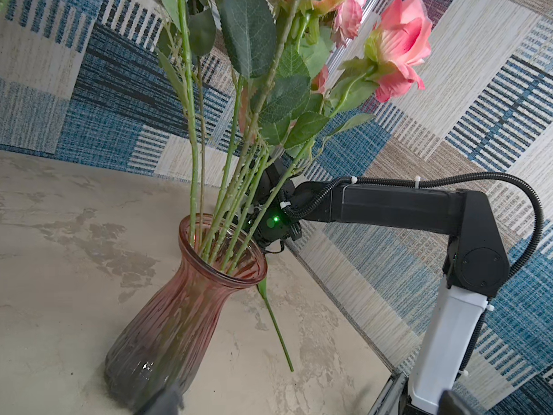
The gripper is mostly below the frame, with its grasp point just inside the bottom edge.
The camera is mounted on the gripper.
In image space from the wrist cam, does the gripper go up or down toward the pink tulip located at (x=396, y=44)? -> up
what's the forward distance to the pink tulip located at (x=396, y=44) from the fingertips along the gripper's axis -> 27.5 centimeters
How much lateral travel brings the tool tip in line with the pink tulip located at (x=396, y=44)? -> right: 9.1 centimeters
